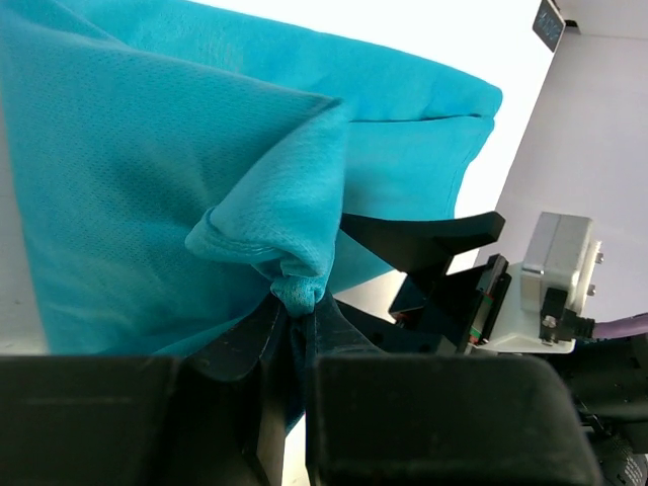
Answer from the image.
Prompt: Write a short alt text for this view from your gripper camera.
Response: A robot gripper pinches a fold of teal fabric on a white surface, with another black gripper close by.

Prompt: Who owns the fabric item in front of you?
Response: Can't tell from the photo.

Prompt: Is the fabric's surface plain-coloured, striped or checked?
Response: Plain-coloured

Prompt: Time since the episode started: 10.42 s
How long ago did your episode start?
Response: 10.42 s ago

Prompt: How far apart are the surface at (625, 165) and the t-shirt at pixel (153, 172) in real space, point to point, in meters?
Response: 0.634

